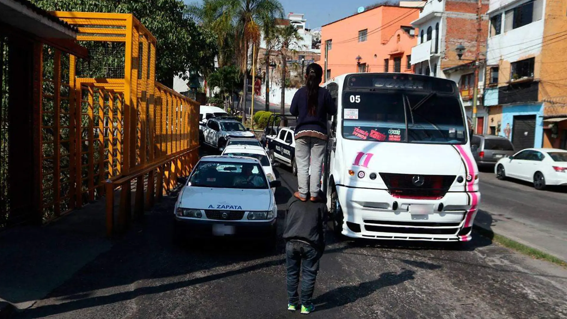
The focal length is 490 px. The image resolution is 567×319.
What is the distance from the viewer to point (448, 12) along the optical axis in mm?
37660

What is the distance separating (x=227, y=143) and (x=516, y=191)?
10.4 m

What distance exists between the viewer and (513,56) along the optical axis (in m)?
29.8

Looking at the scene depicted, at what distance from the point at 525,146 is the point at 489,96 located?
16.0 feet

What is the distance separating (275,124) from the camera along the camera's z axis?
34656 mm

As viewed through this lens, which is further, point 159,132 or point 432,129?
point 159,132

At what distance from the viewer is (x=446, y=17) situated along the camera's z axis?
3769 centimetres

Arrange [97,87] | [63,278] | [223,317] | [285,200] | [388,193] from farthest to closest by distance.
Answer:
1. [285,200]
2. [97,87]
3. [388,193]
4. [63,278]
5. [223,317]

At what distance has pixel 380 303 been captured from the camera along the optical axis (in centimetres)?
559

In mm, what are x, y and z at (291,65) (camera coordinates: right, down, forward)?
(997, -11174, 58844)

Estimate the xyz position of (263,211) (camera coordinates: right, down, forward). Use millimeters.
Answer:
(-316, 806, 7676)

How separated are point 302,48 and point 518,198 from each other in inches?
1684

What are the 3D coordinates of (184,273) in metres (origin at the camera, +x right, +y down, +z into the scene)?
(-1.30, 1.51, 6.55)

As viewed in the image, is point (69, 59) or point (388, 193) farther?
point (69, 59)

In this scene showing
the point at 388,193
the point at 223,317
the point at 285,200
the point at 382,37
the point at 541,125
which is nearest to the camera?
the point at 223,317

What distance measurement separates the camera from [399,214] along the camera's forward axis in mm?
7614

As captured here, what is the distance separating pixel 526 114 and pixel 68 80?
998 inches

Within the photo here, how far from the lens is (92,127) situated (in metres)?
11.3

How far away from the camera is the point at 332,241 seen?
8539mm

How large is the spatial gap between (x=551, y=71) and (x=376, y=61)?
977 inches

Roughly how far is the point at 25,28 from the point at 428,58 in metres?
35.3

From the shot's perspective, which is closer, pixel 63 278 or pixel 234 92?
pixel 63 278

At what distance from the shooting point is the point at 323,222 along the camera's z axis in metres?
5.14
